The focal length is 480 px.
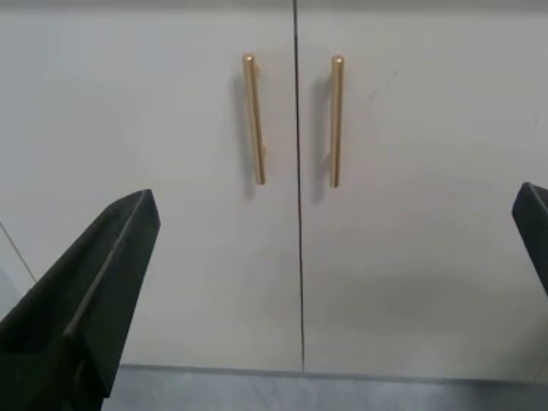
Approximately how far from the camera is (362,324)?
68.3cm

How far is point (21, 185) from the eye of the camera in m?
0.541

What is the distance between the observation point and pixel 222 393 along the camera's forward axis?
2.835 ft

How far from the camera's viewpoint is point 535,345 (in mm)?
703

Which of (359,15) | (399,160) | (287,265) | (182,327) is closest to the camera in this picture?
(359,15)

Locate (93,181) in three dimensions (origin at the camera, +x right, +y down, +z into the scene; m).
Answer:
(-0.194, -0.025, 0.530)

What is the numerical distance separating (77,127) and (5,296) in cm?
29.9

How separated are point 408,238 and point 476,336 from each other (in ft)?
0.813

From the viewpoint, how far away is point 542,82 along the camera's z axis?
16.67 inches

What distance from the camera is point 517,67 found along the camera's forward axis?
415 mm

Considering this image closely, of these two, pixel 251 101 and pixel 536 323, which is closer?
pixel 251 101

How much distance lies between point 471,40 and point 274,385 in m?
0.683

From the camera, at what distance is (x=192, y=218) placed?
1.825ft

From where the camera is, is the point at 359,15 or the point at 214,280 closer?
the point at 359,15

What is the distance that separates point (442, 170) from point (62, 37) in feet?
1.233

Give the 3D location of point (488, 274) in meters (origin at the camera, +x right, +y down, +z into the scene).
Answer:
(0.272, 0.088, 0.599)

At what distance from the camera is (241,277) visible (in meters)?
0.622

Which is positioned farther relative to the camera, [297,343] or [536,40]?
[297,343]

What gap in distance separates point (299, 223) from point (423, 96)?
19.8 centimetres

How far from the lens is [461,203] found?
0.524 metres

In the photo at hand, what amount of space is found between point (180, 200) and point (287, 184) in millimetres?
120

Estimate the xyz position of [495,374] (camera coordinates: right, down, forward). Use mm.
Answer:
(364, 279, 764)

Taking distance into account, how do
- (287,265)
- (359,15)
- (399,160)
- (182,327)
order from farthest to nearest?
(182,327) → (287,265) → (399,160) → (359,15)
